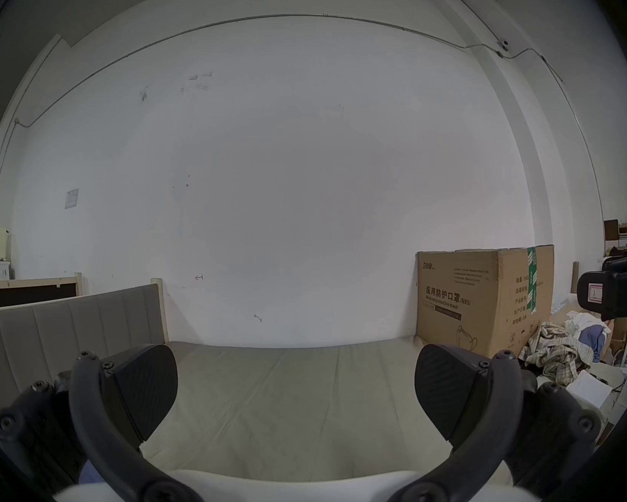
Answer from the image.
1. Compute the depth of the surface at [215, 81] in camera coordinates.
111.3 centimetres
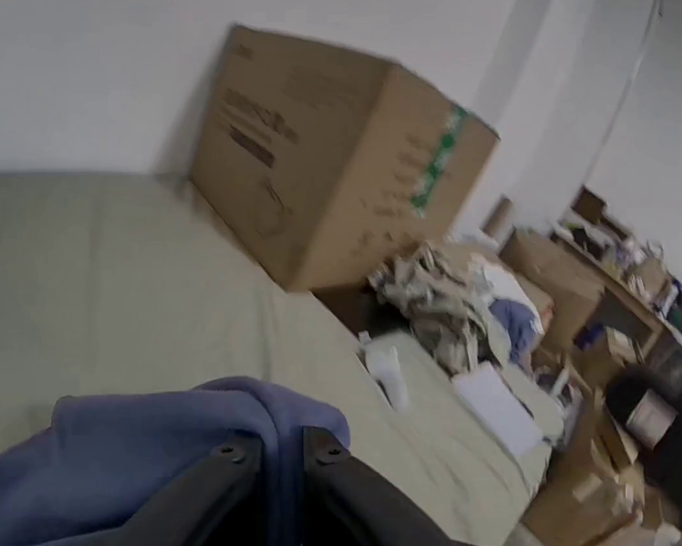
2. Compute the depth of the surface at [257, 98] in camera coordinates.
79.1 centimetres
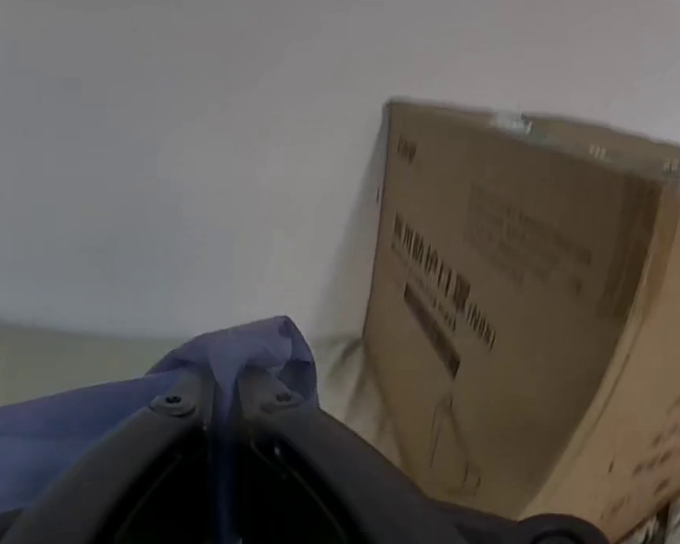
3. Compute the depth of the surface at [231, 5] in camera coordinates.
64.9 centimetres
